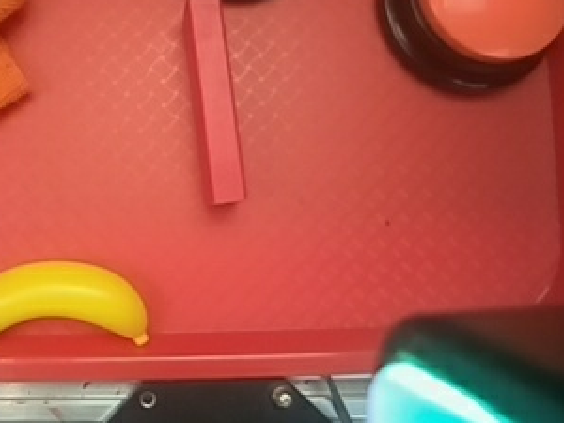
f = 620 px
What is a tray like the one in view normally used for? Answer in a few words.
Carrying or holding items
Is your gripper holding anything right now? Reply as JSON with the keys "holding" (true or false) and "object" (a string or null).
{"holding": false, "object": null}
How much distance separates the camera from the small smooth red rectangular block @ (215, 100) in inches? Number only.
11.6
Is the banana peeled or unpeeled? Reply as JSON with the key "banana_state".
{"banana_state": "unpeeled"}
